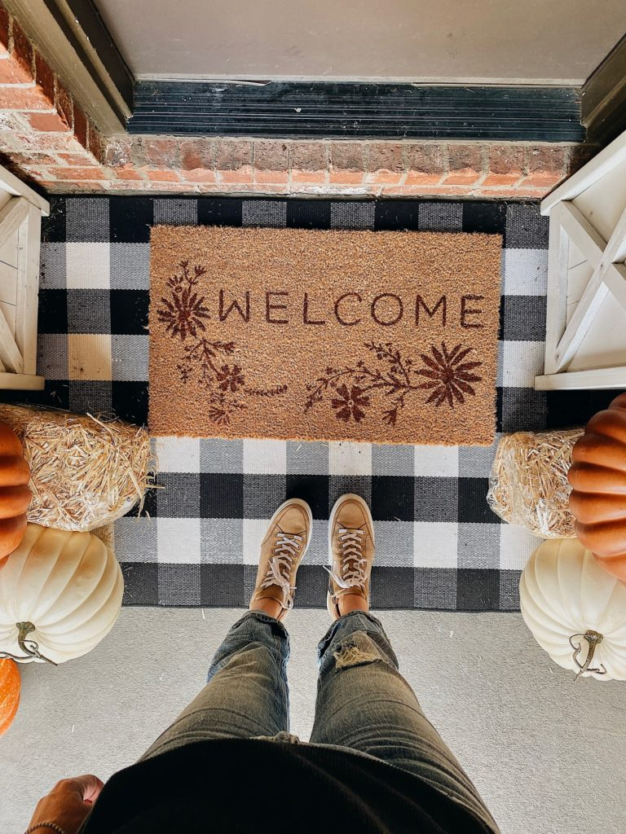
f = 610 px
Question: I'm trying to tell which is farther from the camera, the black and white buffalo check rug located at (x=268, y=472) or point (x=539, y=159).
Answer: The black and white buffalo check rug located at (x=268, y=472).

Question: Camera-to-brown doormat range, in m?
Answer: 1.29 metres.

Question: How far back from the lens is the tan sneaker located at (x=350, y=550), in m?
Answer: 1.25 metres.

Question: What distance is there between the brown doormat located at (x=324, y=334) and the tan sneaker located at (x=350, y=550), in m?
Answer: 0.45 metres.

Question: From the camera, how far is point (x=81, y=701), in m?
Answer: 1.31 metres.

